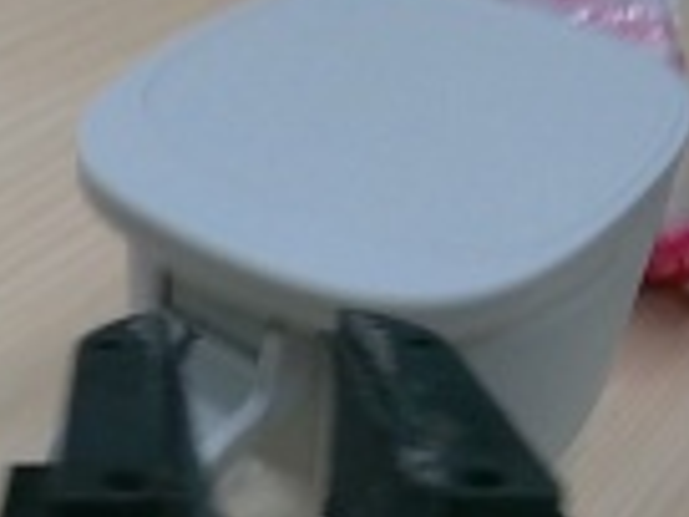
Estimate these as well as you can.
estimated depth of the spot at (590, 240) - 0.126 meters
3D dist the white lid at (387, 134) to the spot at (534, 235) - 0.038 meters
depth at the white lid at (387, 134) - 0.158 meters
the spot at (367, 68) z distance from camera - 0.172 meters
